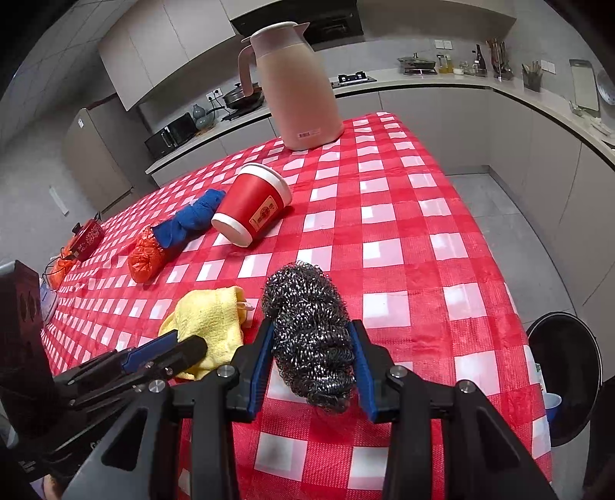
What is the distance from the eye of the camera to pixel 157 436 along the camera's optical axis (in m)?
0.042

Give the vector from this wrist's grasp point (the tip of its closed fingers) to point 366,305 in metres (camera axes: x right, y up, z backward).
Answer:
(0.041, 0.007, -0.040)

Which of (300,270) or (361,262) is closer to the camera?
(300,270)

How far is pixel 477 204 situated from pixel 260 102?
1.832 m

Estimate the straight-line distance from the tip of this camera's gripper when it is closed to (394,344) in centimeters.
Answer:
5.9

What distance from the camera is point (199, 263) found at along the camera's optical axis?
0.901 ft

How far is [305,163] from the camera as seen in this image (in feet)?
1.188

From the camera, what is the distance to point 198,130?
5.987 ft

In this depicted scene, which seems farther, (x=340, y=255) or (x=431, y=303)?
(x=340, y=255)

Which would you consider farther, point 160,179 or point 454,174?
point 160,179

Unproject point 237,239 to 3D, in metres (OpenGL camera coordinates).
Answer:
(-0.078, 0.027, -0.246)

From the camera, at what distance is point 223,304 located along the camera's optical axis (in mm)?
160

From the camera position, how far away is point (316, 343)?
0.307 feet

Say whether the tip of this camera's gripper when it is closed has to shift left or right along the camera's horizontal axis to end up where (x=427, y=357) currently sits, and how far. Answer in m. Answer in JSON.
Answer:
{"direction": "right", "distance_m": 0.074}

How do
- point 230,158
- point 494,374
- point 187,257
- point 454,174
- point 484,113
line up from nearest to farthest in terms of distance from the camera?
1. point 494,374
2. point 187,257
3. point 230,158
4. point 484,113
5. point 454,174

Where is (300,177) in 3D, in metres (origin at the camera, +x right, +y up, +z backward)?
(-0.013, 0.129, -0.332)

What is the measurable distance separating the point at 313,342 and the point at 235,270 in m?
0.170

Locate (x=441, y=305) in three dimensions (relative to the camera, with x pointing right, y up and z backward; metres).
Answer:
(0.094, -0.029, -0.148)

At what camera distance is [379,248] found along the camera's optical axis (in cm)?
20.1

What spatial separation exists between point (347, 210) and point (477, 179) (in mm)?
1882

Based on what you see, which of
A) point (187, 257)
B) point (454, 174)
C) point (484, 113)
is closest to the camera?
point (187, 257)

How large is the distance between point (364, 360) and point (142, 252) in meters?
0.331

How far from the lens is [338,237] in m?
0.225

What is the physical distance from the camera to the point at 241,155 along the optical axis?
1.734 ft

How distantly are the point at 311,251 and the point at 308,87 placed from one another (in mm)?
299

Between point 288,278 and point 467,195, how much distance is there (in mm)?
1785

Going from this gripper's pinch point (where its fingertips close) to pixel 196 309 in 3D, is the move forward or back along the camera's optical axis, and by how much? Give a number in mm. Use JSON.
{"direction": "forward", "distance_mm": 26}
